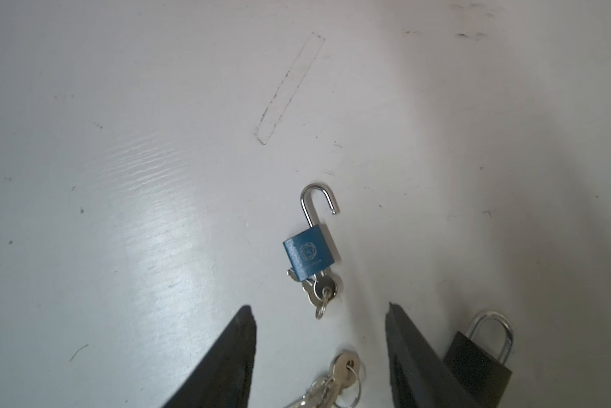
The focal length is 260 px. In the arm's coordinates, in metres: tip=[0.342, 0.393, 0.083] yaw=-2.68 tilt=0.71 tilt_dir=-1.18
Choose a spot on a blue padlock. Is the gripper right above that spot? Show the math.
Blue padlock: at (310, 257)
Going straight down, the gripper lands at: (311, 286)
Error right in the image ≈ -0.001 m
Error up in the image ≈ 0.016 m
Image right, in the arm's axes = (cos(yaw), sin(yaw)) = (cos(-2.68), sin(-2.68)) = (-0.895, -0.445)
Image up, in the arm's axes = (-sin(yaw), cos(yaw)) = (0.445, -0.895)
Move = error right * image right + error up * image up = -0.001 * (-0.895, -0.445) + 0.016 * (0.445, -0.895) = (0.008, -0.014) m
New position = tip + move = (0.342, 0.393) + (0.008, -0.014) = (0.350, 0.379) m
Length of the move = sqrt(0.008^2 + (-0.014)^2) = 0.016 m
Lined up (within 0.02 m)? 0.016 < 0.02, so yes
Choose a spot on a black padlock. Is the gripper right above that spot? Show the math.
Black padlock: at (483, 375)
Going straight down, the gripper lands at: (311, 286)
Error right in the image ≈ 0.097 m
Error up in the image ≈ -0.044 m
Image right, in the arm's axes = (cos(yaw), sin(yaw)) = (cos(-2.68), sin(-2.68)) = (-0.895, -0.445)
Image up, in the arm's axes = (-sin(yaw), cos(yaw)) = (0.445, -0.895)
Move = error right * image right + error up * image up = 0.097 * (-0.895, -0.445) + (-0.044) * (0.445, -0.895) = (-0.106, -0.004) m
New position = tip + move = (0.342, 0.393) + (-0.106, -0.004) = (0.236, 0.389) m
Length of the move = sqrt((-0.106)^2 + (-0.004)^2) = 0.106 m
Lined up (within 0.02 m)? 0.106 >= 0.02, so no
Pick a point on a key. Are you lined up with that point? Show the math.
Key: at (344, 368)
Going straight down, the gripper lands at: (311, 286)
Error right in the image ≈ 0.020 m
Error up in the image ≈ -0.042 m
Image right, in the arm's axes = (cos(yaw), sin(yaw)) = (cos(-2.68), sin(-2.68)) = (-0.895, -0.445)
Image up, in the arm's axes = (-sin(yaw), cos(yaw)) = (0.445, -0.895)
Move = error right * image right + error up * image up = 0.020 * (-0.895, -0.445) + (-0.042) * (0.445, -0.895) = (-0.037, 0.029) m
New position = tip + move = (0.342, 0.393) + (-0.037, 0.029) = (0.305, 0.422) m
Length of the move = sqrt((-0.037)^2 + 0.029^2) = 0.047 m
Lined up (within 0.02 m)? 0.047 >= 0.02, so no
